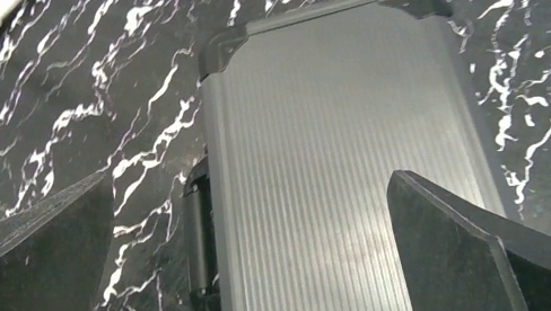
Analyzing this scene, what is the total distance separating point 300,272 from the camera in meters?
0.337

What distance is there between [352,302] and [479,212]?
23.0 cm

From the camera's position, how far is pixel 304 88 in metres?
0.383

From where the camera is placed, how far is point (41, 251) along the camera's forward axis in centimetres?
9.8

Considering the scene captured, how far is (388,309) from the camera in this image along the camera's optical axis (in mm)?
317

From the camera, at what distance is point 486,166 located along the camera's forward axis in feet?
1.089

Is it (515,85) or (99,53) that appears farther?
(99,53)

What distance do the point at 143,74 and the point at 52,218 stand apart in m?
0.471

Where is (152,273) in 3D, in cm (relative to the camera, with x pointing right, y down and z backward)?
(-11.6, 11.1, -46.8)

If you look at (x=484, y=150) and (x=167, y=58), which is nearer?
(x=484, y=150)

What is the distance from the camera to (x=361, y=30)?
0.389 m

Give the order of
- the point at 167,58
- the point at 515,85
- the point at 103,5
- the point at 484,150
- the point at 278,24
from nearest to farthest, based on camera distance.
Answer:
the point at 484,150 < the point at 278,24 < the point at 515,85 < the point at 167,58 < the point at 103,5

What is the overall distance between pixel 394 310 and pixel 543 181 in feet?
0.628

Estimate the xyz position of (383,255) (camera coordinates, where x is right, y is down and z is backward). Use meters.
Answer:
(0.070, 0.065, -0.329)

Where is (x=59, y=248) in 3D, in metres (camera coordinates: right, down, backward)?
(-0.047, 0.020, -0.107)

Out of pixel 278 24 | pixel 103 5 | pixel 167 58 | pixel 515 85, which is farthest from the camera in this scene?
pixel 103 5

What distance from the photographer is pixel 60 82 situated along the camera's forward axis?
577mm

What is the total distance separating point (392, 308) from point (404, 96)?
148 millimetres

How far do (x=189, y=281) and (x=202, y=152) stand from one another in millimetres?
126

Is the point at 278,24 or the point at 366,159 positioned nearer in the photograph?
the point at 366,159

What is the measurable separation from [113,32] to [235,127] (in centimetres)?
28.9

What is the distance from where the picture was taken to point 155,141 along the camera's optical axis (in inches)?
20.35

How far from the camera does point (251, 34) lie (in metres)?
0.413
